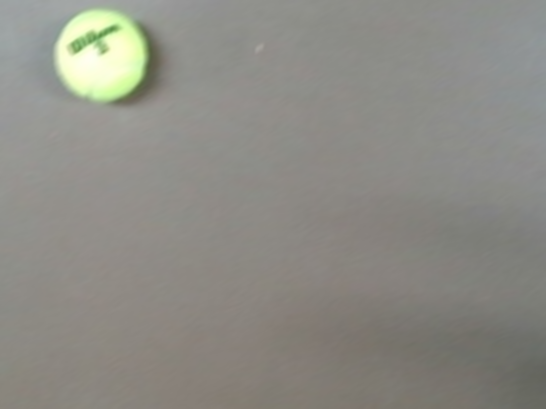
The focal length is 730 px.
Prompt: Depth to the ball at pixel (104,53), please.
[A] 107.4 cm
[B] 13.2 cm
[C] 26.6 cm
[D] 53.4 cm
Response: D

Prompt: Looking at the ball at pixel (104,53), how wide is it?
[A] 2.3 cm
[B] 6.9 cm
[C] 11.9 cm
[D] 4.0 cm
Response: B

